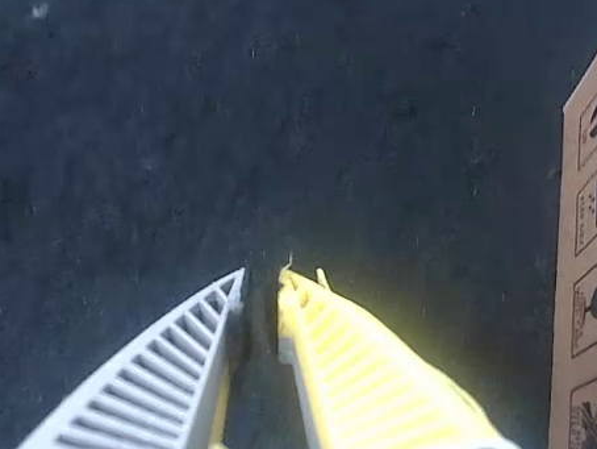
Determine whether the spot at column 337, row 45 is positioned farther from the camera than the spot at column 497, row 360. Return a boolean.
true
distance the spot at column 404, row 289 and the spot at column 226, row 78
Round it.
approx. 4 inches
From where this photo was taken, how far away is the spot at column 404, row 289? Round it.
approx. 7 inches
